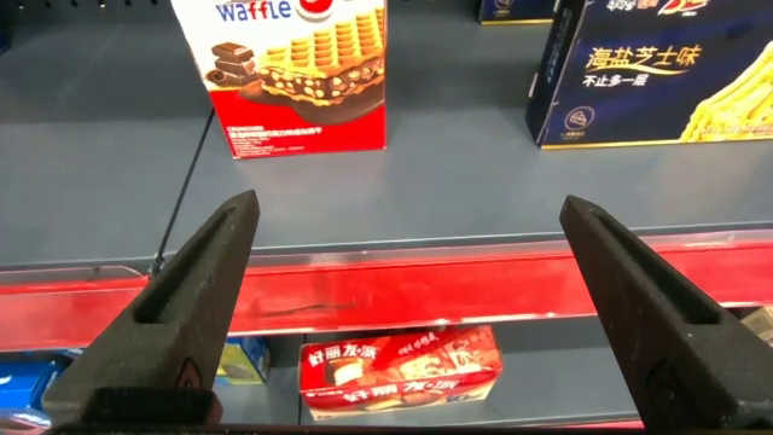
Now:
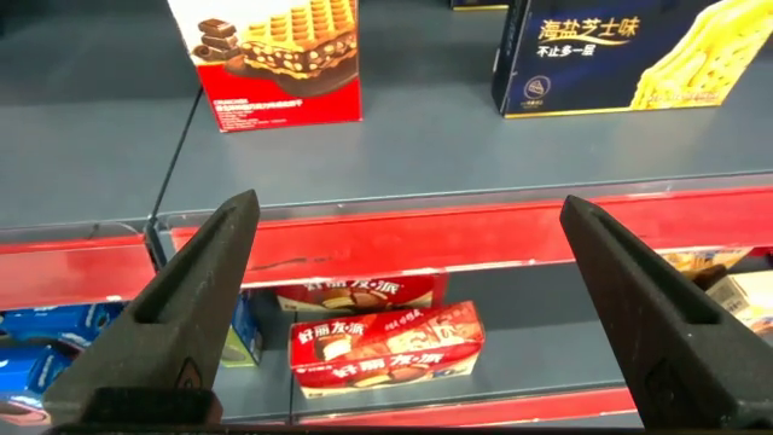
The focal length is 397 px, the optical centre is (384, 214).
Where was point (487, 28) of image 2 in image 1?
[522, 46]
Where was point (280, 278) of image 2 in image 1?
[296, 326]
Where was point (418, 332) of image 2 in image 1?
[433, 358]
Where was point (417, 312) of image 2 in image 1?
[432, 336]
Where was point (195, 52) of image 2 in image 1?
[207, 77]
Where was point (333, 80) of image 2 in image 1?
[357, 107]
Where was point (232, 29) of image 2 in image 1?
[249, 53]
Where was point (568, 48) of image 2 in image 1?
[617, 78]
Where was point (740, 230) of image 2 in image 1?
out of view
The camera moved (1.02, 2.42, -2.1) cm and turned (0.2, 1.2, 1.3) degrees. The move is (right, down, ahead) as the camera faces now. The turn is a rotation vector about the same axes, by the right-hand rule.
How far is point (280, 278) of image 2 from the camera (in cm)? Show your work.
In image 1: (296, 326)
Lens distortion: small
With the camera's turn undone = (296, 326) rotated by (-0.2, -1.2, -1.3) degrees = (290, 330)
Shift in y = 330 - 278 = 52 px
Pixels from centre = 330 - 214 = 116 px
Depth = (focal length × move down - pixels from centre × move ahead) / shift = (397 × 2.42 - 116 × (-2.1)) / 52 = (960.74 - (-243.6)) / 52 = 1204.34 / 52 = 23.2 cm
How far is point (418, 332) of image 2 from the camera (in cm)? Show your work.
In image 1: (433, 358)
Lens distortion: small
With the camera's turn undone = (433, 358) rotated by (-0.2, -1.2, -1.3) degrees = (428, 358)
Shift in y = 358 - 332 = 26 px
Pixels from centre = 358 - 214 = 144 px
Depth = (focal length × move down - pixels from centre × move ahead) / shift = (397 × 2.42 - 144 × (-2.1)) / 26 = (960.74 - (-302.4)) / 26 = 1263.14 / 26 = 48.6 cm
